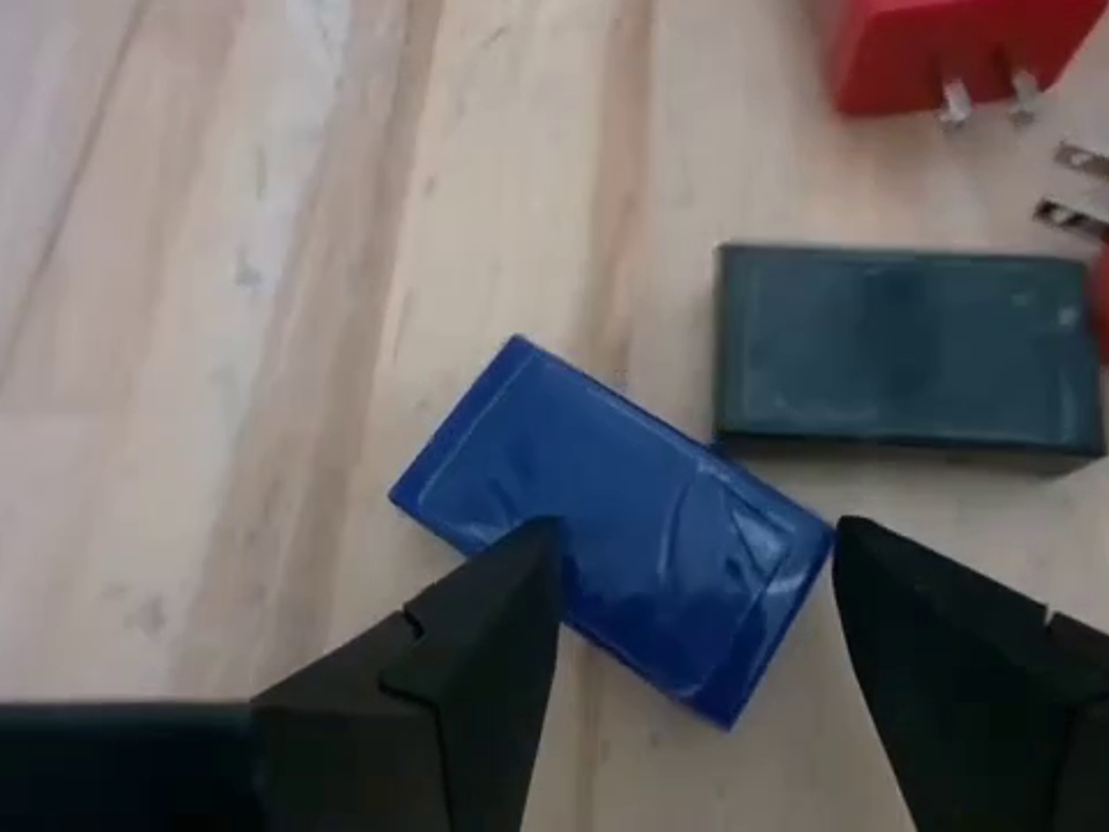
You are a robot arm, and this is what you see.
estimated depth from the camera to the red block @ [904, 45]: 11.9 centimeters
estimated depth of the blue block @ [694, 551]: 9.6 centimeters
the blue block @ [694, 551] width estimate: 2.7 centimeters
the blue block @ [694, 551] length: 5.2 centimeters
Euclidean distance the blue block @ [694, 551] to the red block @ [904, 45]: 8.8 centimeters
